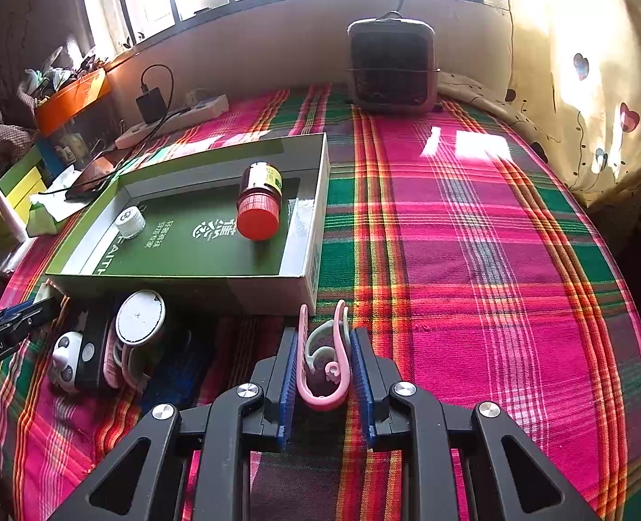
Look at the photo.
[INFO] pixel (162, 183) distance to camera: 25.9 cm
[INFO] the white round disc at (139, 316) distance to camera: 12.4 cm
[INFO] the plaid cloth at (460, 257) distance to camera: 16.1 cm
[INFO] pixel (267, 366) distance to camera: 9.3 cm
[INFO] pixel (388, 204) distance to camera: 20.3 cm
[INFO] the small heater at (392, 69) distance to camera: 27.8 cm
